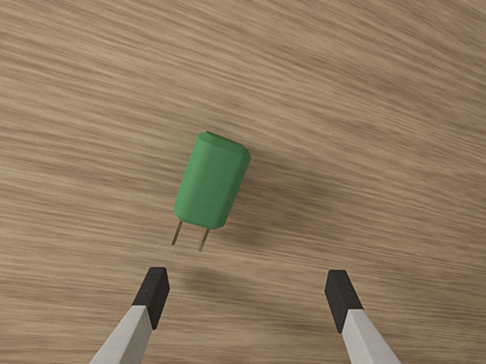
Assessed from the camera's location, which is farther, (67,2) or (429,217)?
(429,217)

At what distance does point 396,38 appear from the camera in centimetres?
11.9

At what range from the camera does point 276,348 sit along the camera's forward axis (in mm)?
164

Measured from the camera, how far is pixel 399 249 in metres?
0.158

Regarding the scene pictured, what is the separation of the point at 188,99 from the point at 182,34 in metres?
0.026

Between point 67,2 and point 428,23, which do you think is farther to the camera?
point 428,23

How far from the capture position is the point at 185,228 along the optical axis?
0.128 m

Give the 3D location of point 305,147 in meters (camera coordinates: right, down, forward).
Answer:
(0.033, -0.018, 0.127)

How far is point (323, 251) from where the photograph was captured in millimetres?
148

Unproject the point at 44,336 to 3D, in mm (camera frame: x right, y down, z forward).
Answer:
(-106, 82, 130)

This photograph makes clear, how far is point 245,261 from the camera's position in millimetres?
140

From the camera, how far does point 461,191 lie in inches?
6.07

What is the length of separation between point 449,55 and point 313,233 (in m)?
0.118

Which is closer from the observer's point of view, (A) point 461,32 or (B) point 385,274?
(A) point 461,32

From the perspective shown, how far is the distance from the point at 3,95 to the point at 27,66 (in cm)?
1.6

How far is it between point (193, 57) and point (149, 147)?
0.146ft

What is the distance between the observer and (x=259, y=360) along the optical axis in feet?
0.537
